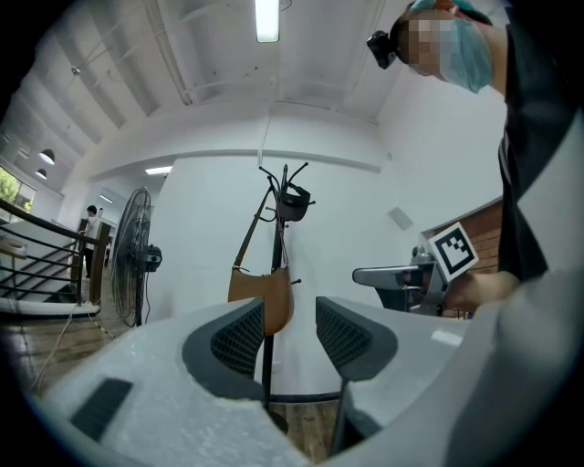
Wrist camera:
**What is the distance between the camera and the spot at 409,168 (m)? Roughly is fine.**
1.06 metres

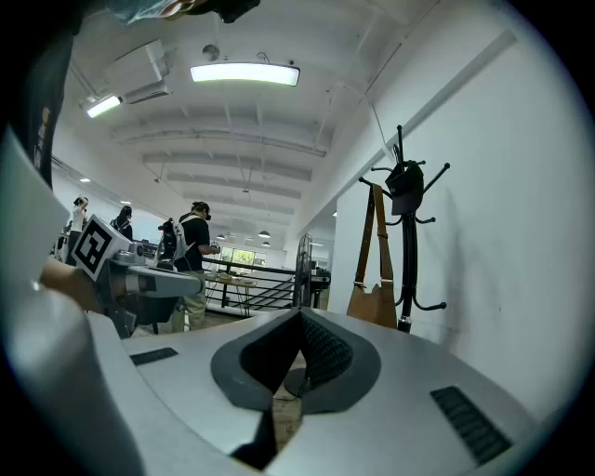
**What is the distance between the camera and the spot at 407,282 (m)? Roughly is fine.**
0.42 metres

